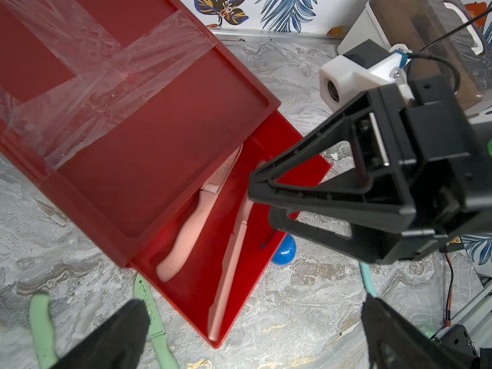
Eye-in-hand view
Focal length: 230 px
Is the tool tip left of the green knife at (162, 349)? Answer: no
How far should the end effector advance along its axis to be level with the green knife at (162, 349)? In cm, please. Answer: 12.1
